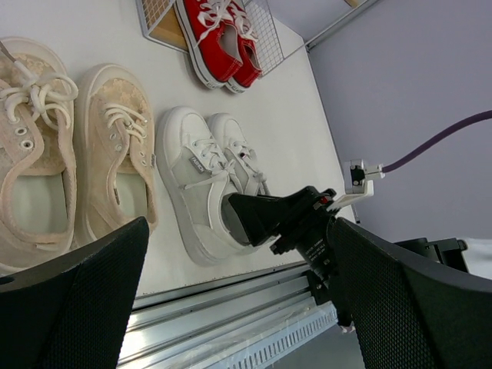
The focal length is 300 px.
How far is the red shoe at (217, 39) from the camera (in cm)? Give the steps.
Physical size ≈ 9.1 cm
Opposite edges: (187, 46), (237, 35)
Size in the image = sqrt((237 - 187)^2 + (46 - 35)^2) = 51 px
Depth = focal length * physical size / size in the image = 300 * 9.1 / 51 = 53.5 cm
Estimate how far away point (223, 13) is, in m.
0.537
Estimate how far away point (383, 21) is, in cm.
91.7
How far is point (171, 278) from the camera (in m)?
0.396
